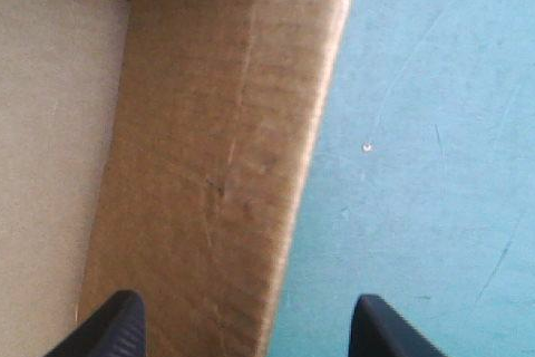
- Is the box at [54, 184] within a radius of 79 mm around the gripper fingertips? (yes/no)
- no
